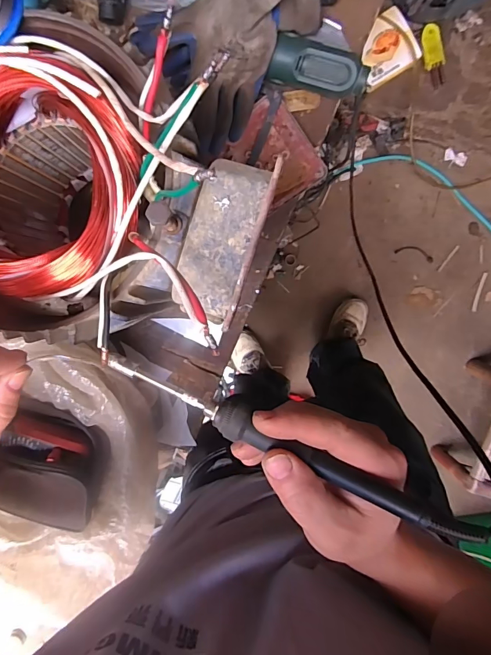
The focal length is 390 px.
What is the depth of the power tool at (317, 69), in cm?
46.3
